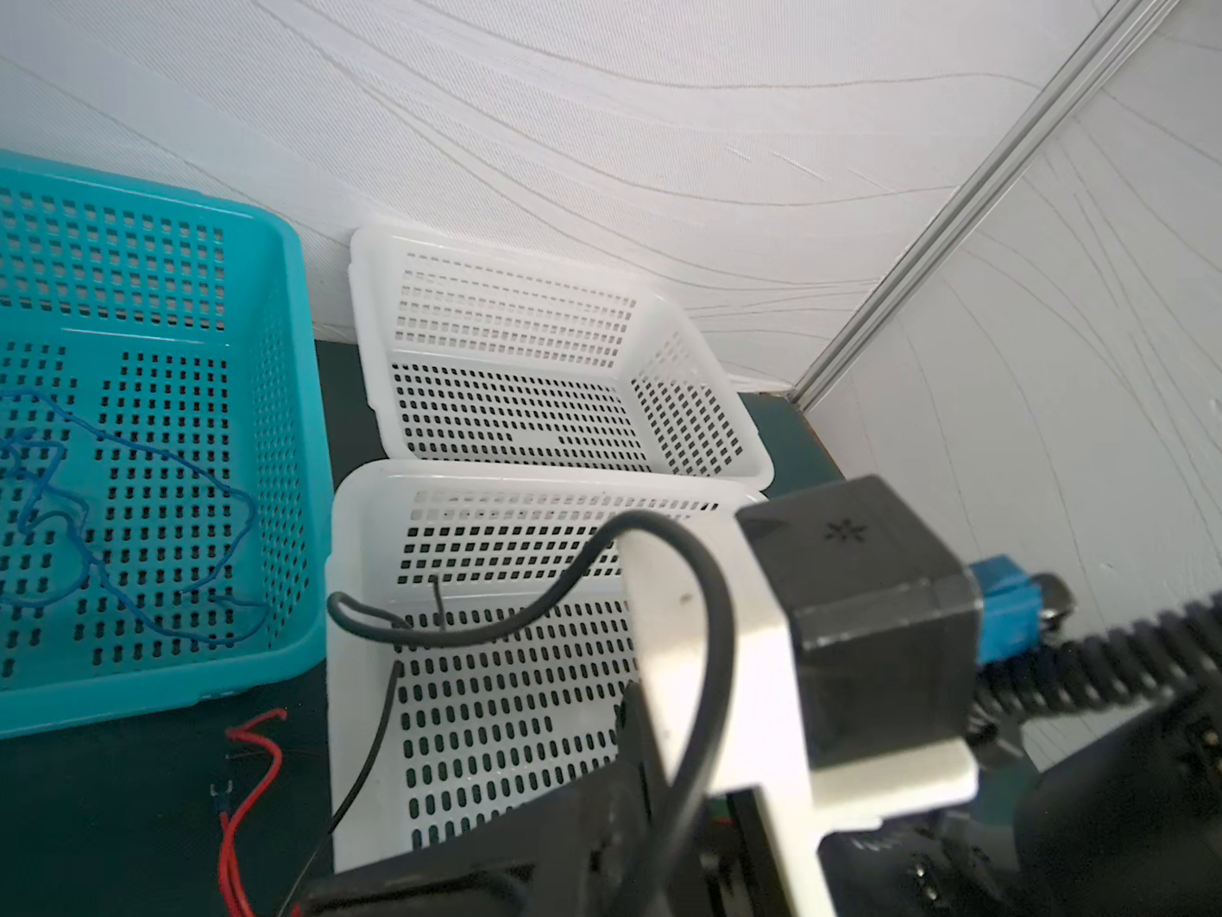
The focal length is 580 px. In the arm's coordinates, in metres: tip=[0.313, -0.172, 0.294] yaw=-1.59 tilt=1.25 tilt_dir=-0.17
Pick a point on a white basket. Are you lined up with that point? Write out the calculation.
White basket: at (355, 555)
Going straight down, the gripper lands at: (500, 891)
Gap right in the image ≈ -0.049 m
Gap up in the image ≈ 0.163 m
Image right, in the arm's axes = (cos(yaw), sin(yaw)) = (cos(-1.59), sin(-1.59)) = (-0.019, -1.000)
Image up, in the arm's axes = (-sin(yaw), cos(yaw)) = (1.000, -0.019)
Move = gap right × image right + gap up × image up = -0.049 × (-0.019, -1.000) + 0.163 × (1.000, -0.019) = (0.164, 0.046) m
Goal = tip + move = (0.313, -0.172) + (0.164, 0.046) = (0.477, -0.126) m
Distance to move = √(0.164² + 0.046²) = 0.170 m
Lined up (within 0.02 m)? 0.170 ≥ 0.02, so no
